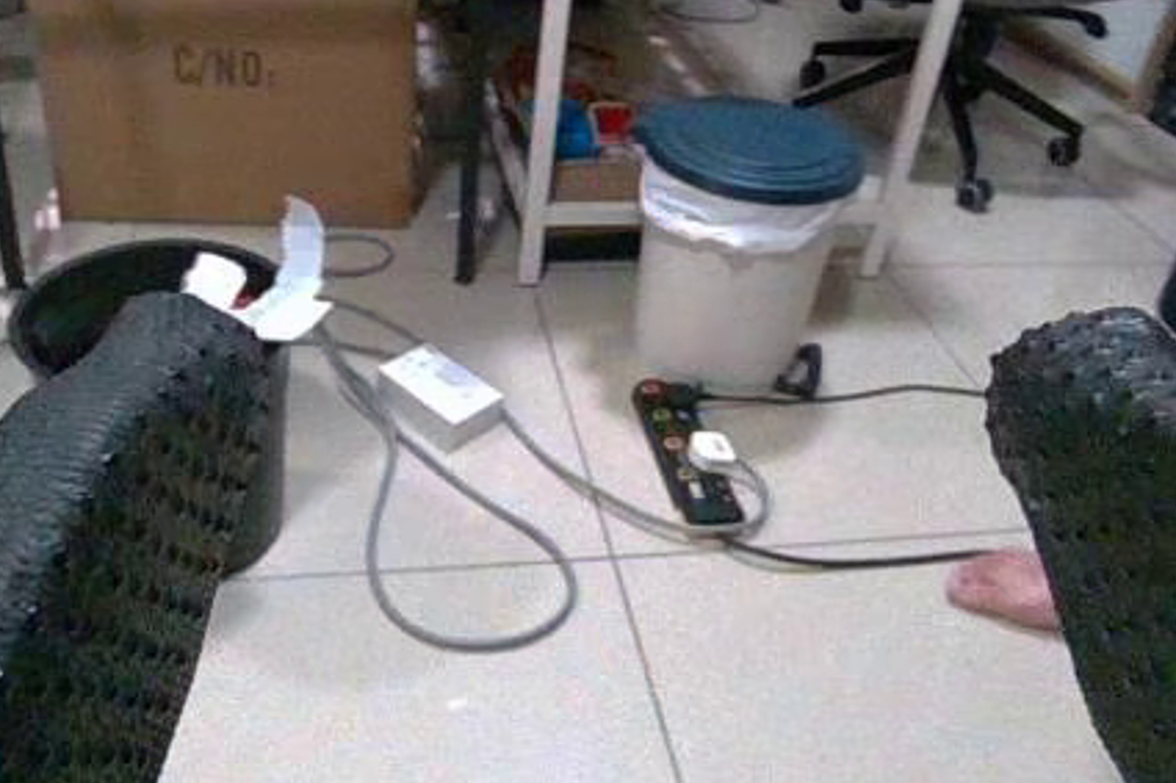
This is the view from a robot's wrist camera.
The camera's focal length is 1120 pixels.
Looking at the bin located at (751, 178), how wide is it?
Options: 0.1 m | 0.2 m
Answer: 0.2 m
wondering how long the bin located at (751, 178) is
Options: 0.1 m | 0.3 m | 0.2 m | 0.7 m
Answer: 0.3 m
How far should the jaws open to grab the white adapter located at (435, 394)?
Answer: 0.1 m.
